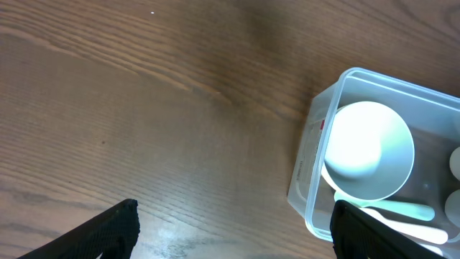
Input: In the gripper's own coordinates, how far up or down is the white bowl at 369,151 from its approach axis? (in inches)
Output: Go 3.8 in down.
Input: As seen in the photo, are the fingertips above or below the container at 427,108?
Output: The fingertips appear below the container at 427,108 in the photo.
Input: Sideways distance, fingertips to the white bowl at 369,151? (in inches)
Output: Estimate: 7.6 in to the right.
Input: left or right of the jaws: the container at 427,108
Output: Looks like right.
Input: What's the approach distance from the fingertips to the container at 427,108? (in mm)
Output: 197 mm along the approach axis.
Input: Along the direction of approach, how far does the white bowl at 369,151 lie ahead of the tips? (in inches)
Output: I'd say 8.1 in.
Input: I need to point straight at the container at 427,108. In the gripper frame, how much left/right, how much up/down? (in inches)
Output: Shift 9.5 in to the right and 1.1 in down.
